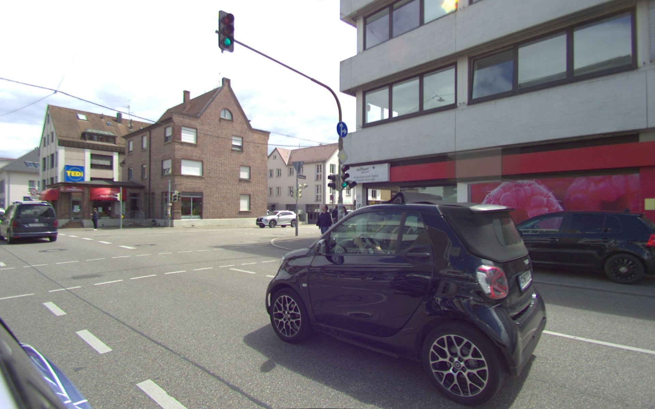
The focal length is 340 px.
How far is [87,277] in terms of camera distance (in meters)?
7.65

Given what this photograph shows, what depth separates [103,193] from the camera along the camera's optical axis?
31.7 m

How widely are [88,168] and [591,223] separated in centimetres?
5344

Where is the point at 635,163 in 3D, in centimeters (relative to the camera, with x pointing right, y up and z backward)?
(853, 106, -928)

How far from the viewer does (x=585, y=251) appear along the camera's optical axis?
85.9 inches

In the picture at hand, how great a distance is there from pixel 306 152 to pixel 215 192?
18340 mm

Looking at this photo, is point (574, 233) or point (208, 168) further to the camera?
point (208, 168)

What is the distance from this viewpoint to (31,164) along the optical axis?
190 ft

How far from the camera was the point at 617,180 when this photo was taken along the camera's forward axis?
9839 mm

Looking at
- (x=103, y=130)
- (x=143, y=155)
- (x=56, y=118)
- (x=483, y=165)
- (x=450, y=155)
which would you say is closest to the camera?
(x=483, y=165)

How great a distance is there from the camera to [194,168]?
105 feet

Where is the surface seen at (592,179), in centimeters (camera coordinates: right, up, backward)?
(814, 72, -1027)

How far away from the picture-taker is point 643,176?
9402mm

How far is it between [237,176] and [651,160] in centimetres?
3160

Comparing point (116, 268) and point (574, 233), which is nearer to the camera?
point (574, 233)

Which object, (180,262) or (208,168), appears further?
(208,168)

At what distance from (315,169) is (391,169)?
3007 cm

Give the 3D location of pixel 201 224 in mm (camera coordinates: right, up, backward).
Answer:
(-11424, -1965, -32181)

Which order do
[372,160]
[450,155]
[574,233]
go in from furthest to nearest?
[372,160], [450,155], [574,233]

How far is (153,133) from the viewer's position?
33585 millimetres

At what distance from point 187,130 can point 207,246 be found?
65.5 feet

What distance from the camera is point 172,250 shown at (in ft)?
43.4

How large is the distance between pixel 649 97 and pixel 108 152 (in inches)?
2095
